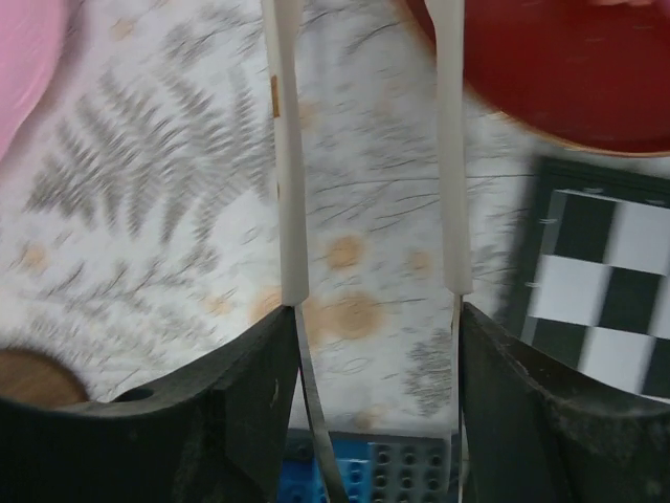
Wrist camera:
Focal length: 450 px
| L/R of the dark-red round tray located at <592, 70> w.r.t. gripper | right |
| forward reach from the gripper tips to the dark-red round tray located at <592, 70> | 0.158 m |
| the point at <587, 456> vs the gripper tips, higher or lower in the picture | lower |
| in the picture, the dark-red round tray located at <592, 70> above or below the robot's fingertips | above |
